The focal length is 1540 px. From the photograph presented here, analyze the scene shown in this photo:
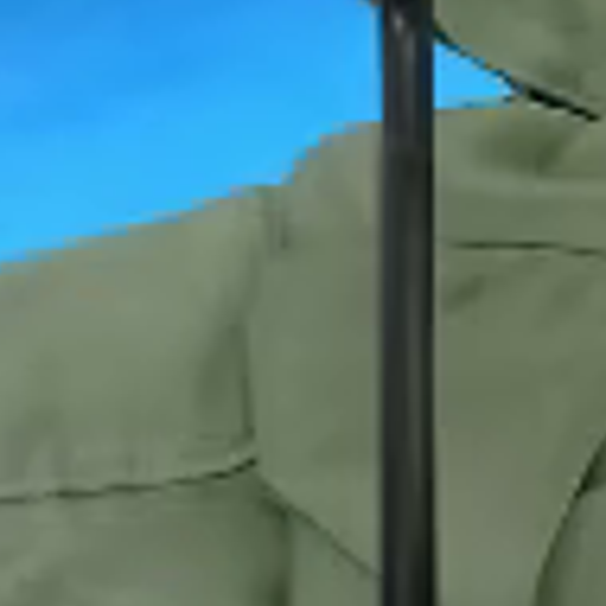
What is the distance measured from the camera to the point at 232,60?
50.5 cm

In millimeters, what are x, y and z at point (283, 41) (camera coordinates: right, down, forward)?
(-6, -85, 510)

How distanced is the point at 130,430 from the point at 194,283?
48mm

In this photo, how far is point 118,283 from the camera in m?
0.45

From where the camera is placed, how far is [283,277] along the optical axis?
43.2cm

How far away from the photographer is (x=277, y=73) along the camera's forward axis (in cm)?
50.4

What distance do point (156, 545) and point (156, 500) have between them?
0.01 metres

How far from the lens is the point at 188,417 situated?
429 millimetres

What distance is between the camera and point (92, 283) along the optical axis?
451 millimetres

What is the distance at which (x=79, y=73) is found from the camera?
498mm

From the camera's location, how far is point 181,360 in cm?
43.5

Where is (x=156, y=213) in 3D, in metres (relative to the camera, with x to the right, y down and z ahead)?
(-0.045, -0.027, 0.476)

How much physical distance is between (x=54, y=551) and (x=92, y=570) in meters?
0.01

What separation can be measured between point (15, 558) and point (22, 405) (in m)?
0.04

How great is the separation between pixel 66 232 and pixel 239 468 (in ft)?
0.32

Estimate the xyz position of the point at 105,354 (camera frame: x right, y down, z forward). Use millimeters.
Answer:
(-56, 15, 437)

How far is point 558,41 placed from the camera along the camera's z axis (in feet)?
1.67

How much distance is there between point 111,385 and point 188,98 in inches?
4.32
